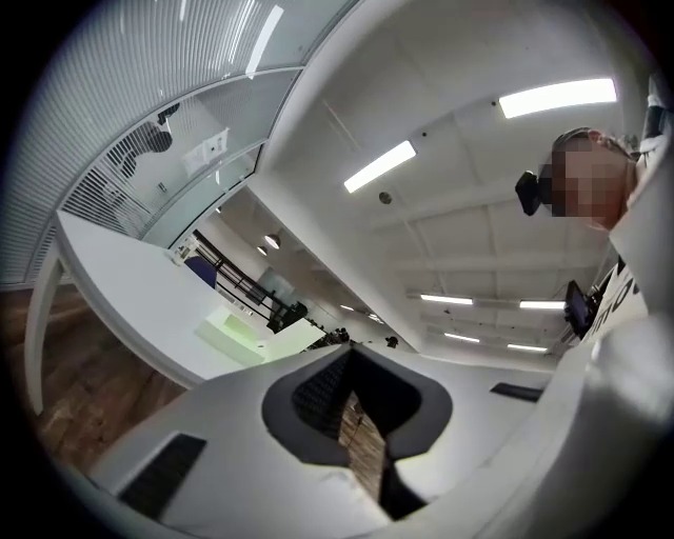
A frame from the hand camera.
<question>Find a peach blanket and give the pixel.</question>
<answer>I can't spot any peach blanket.</answer>
